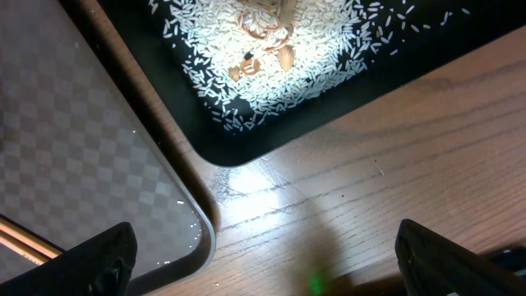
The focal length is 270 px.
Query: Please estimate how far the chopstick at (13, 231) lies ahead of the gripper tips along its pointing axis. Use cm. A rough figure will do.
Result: 11
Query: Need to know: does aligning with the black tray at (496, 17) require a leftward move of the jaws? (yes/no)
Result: No.
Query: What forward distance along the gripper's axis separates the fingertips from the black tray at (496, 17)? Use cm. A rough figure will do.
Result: 12
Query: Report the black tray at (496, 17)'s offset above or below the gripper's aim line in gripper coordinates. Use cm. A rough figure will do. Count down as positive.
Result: -8
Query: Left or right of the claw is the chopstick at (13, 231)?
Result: left
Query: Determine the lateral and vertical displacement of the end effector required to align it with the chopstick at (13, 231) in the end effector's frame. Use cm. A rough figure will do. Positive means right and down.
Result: (-23, 10)
